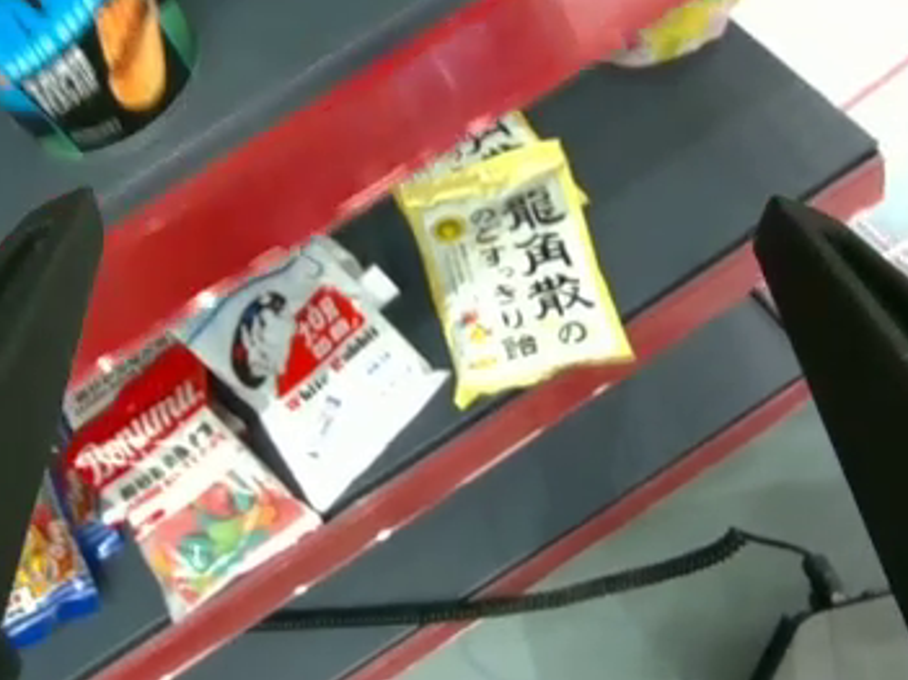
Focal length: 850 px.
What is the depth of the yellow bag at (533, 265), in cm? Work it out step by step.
Physical size ≈ 12.4 cm
Edge pixels: (433, 295), (591, 248)
Size in pixels = sqrt((591 - 433)^2 + (295 - 248)^2) = 165 px
Depth = focal length * physical size / size in pixels = 850 * 12.4 / 165 = 63.9 cm
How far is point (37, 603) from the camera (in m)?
0.614
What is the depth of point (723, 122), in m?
0.684
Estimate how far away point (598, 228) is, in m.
0.668
